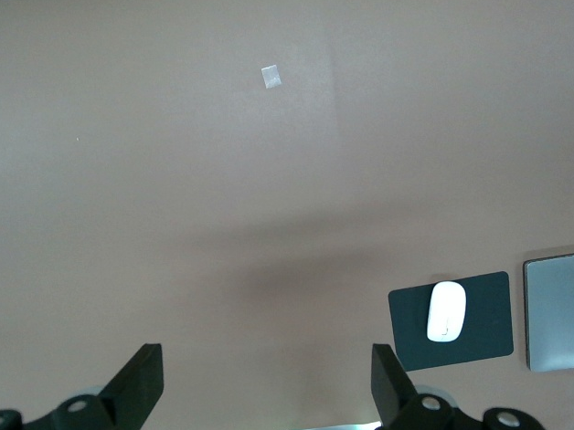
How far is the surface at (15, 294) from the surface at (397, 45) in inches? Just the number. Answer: 30.3
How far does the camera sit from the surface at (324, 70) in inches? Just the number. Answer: 21.1
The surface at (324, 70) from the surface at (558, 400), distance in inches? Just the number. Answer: 28.5
